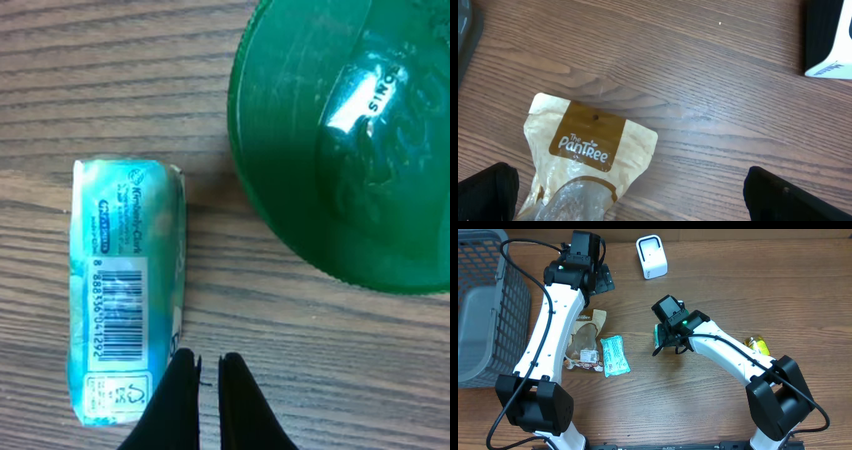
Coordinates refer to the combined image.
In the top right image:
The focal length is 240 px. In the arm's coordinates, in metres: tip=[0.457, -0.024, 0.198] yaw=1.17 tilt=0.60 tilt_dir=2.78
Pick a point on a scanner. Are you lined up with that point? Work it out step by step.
Scanner: at (838, 25)
Where the gripper would land if it went straight down: (631, 145)
Error right in the image ≈ 0.205 m
Error up in the image ≈ 0.122 m
Image right, in the arm's axes = (cos(yaw), sin(yaw)) = (cos(1.17), sin(1.17)) = (0.390, 0.921)
Image up, in the arm's axes = (-sin(yaw), cos(yaw)) = (-0.921, 0.390)
Move = error right × image right + error up × image up = 0.205 × (0.390, 0.921) + 0.122 × (-0.921, 0.390) = (-0.032, 0.236) m
Target = tip + move = (0.457, -0.024) + (-0.032, 0.236) = (0.425, 0.212) m
Length of the move = √((-0.032)² + 0.236²) = 0.238 m
Lined up (within 0.02 m)? 0.238 ≥ 0.02, so no
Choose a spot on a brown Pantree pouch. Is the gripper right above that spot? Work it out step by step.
Brown Pantree pouch: at (587, 155)
Where the gripper would land if it went straight down: (631, 145)
Error right in the image ≈ -0.045 m
Error up in the image ≈ -0.009 m
Image right, in the arm's axes = (cos(yaw), sin(yaw)) = (cos(1.17), sin(1.17)) = (0.390, 0.921)
Image up, in the arm's axes = (-sin(yaw), cos(yaw)) = (-0.921, 0.390)
Move = error right × image right + error up × image up = -0.045 × (0.390, 0.921) + (-0.009) × (-0.921, 0.390) = (-0.009, -0.045) m
Target = tip + move = (0.457, -0.024) + (-0.009, -0.045) = (0.448, -0.069) m
Length of the move = √((-0.009)² + (-0.045)²) = 0.046 m
Lined up (within 0.02 m)? 0.046 ≥ 0.02, so no
